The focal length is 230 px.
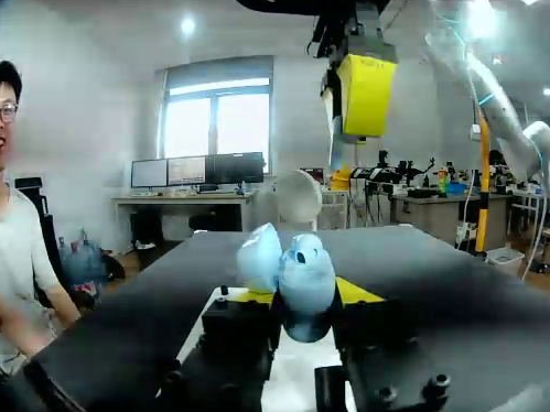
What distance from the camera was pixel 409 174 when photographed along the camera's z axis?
1.608 metres

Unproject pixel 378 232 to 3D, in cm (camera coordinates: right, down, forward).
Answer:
(29.1, 8.0, 60.8)

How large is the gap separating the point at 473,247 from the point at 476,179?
59.94 inches

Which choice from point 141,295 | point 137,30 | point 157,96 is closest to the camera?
point 141,295

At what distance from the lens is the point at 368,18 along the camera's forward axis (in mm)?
80

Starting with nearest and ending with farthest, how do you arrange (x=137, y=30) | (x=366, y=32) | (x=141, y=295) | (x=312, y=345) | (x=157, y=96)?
(x=366, y=32) → (x=312, y=345) → (x=141, y=295) → (x=137, y=30) → (x=157, y=96)

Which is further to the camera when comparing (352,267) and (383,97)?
(352,267)

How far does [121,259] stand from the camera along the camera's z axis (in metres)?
2.288

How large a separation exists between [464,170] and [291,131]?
2.447 metres

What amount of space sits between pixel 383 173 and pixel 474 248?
96.5cm

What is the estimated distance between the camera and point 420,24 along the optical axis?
5.275ft

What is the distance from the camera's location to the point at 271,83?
104.40 inches

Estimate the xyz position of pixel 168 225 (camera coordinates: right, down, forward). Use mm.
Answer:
(-1397, 262, 2793)

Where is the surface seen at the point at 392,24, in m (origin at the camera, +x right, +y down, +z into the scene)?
(1.235, -2.012, 1.728)

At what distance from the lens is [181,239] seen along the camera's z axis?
2806 mm

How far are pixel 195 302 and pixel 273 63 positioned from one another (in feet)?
9.965

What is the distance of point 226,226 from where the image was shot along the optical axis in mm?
2156

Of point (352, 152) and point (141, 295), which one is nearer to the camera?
point (141, 295)

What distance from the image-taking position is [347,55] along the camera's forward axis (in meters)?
0.083

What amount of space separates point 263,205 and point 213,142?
1.058m

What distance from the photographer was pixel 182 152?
2.893 meters

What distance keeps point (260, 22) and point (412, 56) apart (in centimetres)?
202.8

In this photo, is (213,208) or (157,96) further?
(157,96)
